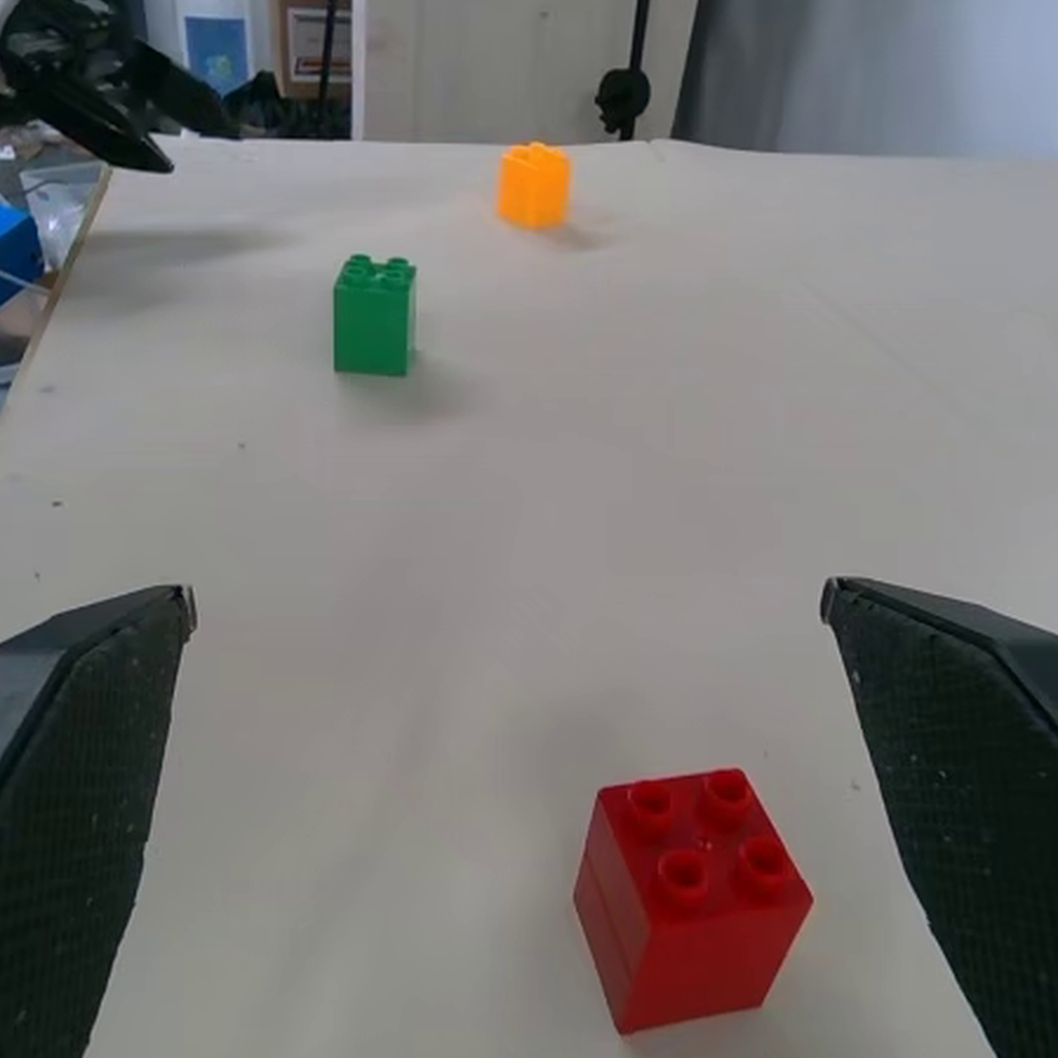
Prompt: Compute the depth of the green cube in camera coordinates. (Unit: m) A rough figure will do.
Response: 0.37 m.

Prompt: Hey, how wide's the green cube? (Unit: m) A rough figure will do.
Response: 0.03 m.

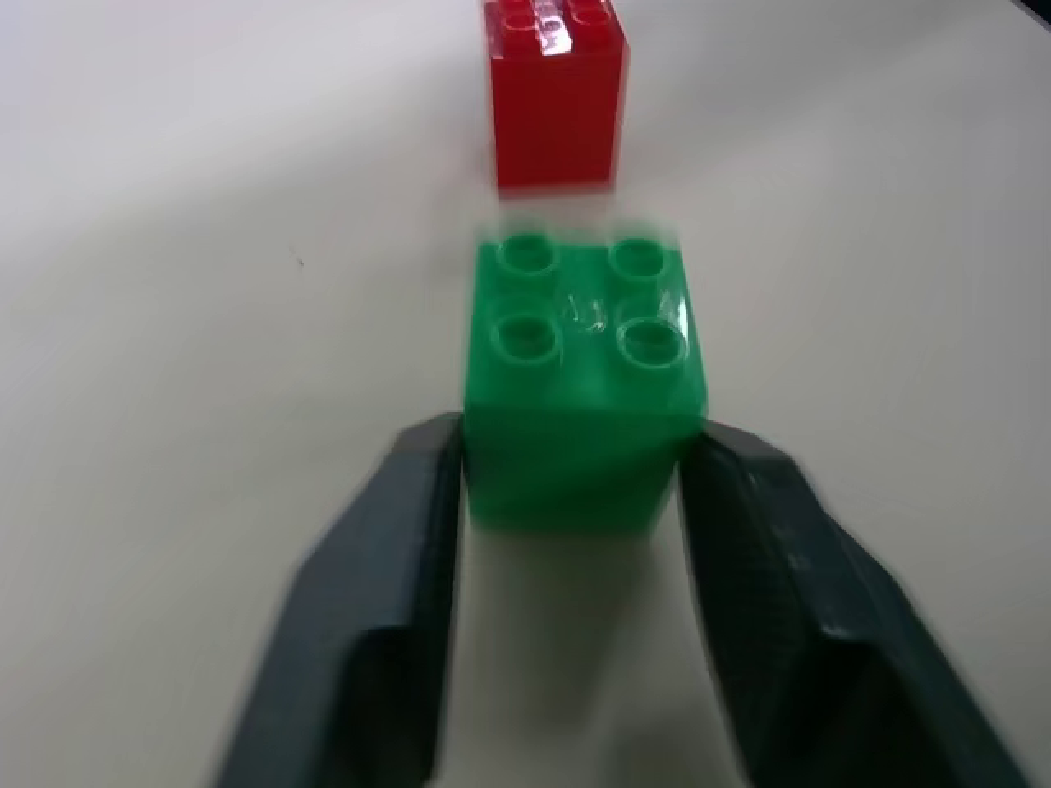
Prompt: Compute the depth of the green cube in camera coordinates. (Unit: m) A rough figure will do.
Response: 0.09 m.

